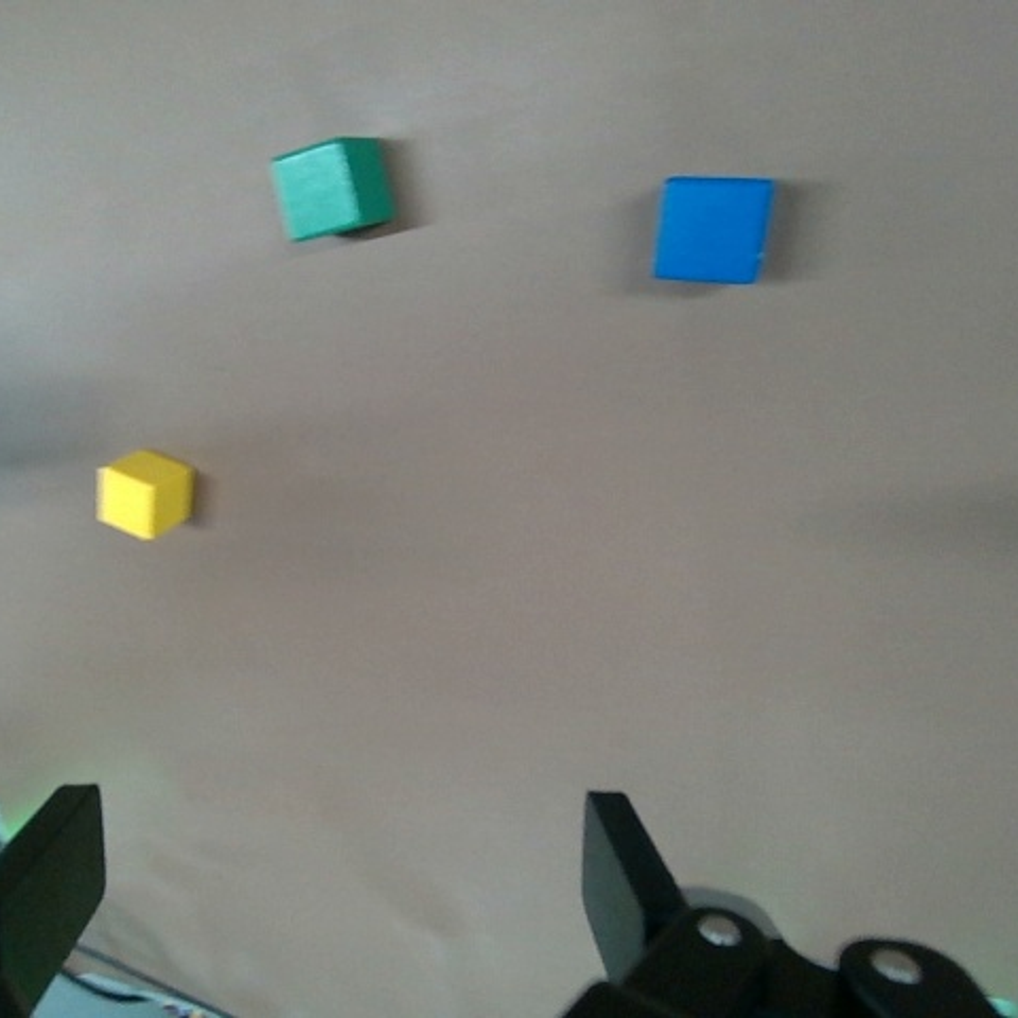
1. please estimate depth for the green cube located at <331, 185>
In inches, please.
It's 18.7in away.
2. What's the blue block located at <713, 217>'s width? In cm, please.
Just about 5.1cm.
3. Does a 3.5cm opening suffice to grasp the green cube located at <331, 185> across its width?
no
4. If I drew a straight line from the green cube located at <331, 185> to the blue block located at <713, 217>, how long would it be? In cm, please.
I'd say 21.2cm.
